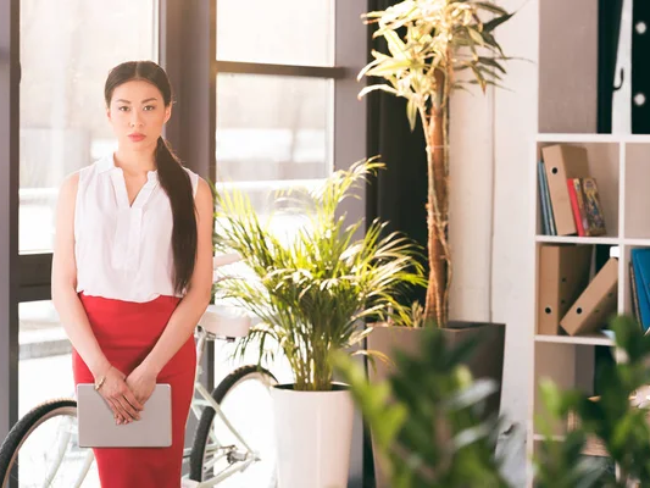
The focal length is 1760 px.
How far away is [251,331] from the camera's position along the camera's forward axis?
6347mm

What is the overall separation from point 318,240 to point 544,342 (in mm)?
1212

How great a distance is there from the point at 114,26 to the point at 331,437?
65.7 inches

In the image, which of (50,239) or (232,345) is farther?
(232,345)

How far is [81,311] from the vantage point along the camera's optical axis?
177 inches

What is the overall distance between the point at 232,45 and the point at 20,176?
5.15 feet

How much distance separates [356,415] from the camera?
718cm

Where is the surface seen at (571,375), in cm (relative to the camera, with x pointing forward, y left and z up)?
(751, -105, -56)

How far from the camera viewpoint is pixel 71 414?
507 cm

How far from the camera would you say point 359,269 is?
639cm

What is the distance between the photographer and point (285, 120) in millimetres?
7423

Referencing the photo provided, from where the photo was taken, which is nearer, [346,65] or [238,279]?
[238,279]

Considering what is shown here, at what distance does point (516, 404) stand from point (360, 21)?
191cm

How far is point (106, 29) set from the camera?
6243 mm

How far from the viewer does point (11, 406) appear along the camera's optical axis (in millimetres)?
5563

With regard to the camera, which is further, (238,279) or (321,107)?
(321,107)

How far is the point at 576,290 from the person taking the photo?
7091mm

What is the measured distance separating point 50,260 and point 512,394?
2.94 m

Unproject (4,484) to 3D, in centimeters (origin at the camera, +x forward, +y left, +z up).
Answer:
(481, 88, -66)

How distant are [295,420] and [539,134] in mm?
1506

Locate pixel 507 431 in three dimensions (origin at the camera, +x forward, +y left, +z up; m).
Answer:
(8.12, -0.85, -0.86)
